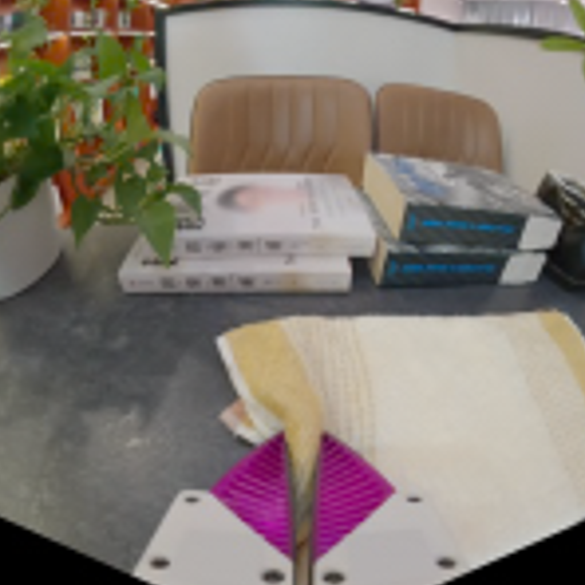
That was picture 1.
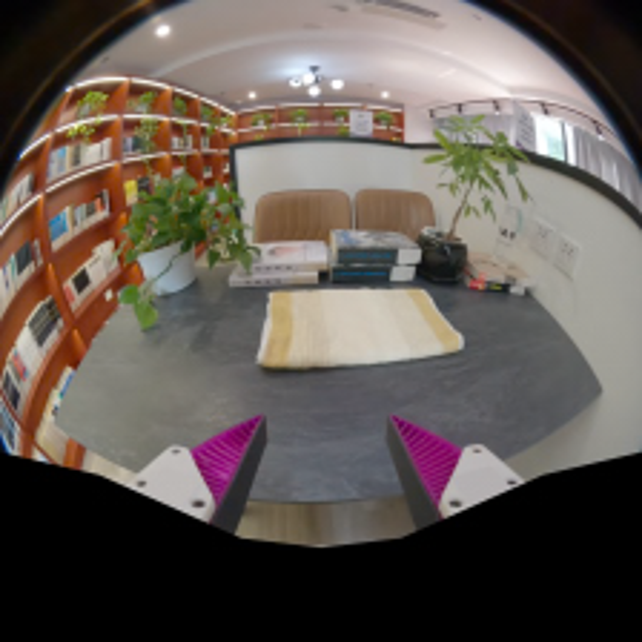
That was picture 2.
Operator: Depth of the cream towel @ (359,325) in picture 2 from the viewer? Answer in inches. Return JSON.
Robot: {"result_in": 17.6}
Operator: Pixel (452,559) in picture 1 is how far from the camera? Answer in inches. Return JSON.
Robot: {"result_in": 2.3}
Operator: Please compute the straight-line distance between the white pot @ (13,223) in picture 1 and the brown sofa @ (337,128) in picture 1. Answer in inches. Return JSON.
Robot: {"result_in": 26.0}
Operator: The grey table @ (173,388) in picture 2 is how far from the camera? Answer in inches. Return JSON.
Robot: {"result_in": 13.0}
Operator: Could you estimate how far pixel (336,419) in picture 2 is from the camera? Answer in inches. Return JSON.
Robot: {"result_in": 11.8}
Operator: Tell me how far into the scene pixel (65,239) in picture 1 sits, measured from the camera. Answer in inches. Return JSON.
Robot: {"result_in": 15.1}
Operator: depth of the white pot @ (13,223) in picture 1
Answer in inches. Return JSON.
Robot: {"result_in": 10.3}
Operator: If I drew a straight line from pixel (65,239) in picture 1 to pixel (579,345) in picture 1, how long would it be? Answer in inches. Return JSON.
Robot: {"result_in": 23.3}
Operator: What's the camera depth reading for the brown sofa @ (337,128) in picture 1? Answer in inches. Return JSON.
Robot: {"result_in": 27.9}
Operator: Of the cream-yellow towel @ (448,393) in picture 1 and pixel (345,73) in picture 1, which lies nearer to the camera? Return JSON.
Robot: {"result": "cream-yellow towel @ (448,393) in picture 1"}
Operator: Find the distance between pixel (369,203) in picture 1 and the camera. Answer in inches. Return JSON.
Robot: {"result_in": 13.9}
